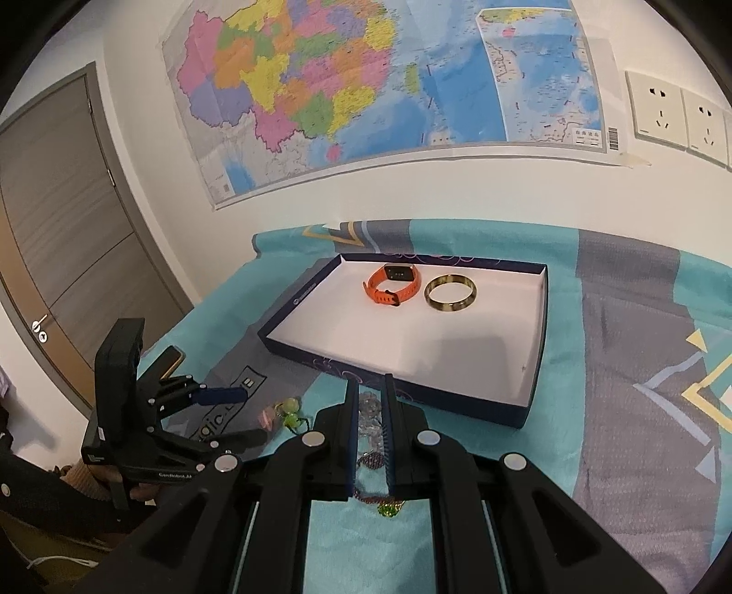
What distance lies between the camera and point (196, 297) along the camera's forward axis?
1.358 m

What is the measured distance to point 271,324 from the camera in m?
0.337

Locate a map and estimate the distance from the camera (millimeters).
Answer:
(366, 92), 310 millimeters

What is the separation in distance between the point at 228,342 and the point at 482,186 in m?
0.427

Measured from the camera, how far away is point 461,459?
6.4 cm

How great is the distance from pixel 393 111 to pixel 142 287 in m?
1.448

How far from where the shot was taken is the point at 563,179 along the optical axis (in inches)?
10.17

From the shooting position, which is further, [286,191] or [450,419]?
[286,191]

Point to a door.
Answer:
(60, 229)

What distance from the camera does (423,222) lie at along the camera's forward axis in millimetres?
406

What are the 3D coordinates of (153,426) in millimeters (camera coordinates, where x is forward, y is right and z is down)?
(166, -175, 90)

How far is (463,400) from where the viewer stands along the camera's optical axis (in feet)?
0.619

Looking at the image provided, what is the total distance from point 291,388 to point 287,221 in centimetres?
43.1

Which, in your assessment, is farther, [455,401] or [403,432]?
[455,401]

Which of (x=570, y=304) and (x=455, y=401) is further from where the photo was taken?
(x=570, y=304)

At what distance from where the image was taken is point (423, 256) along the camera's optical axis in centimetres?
35.1

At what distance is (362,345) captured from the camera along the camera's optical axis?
30.0 cm

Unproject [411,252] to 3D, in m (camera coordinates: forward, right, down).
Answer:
(0.443, 0.070, -0.103)

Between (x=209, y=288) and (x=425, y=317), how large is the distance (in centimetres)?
119.3
